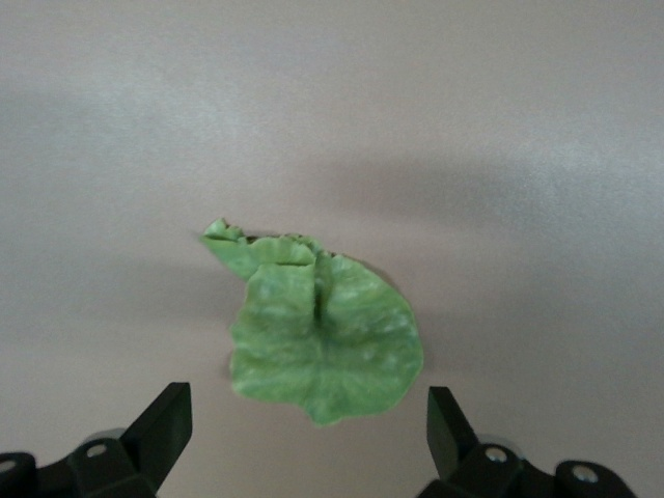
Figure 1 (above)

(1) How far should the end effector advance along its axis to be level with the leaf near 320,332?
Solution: 69mm
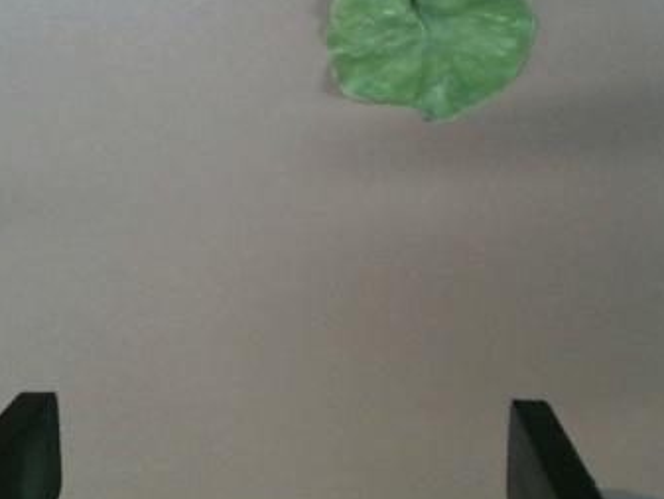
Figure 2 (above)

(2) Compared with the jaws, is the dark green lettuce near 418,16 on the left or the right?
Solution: Right
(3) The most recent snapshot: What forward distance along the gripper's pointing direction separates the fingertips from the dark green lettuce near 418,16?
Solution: 263mm
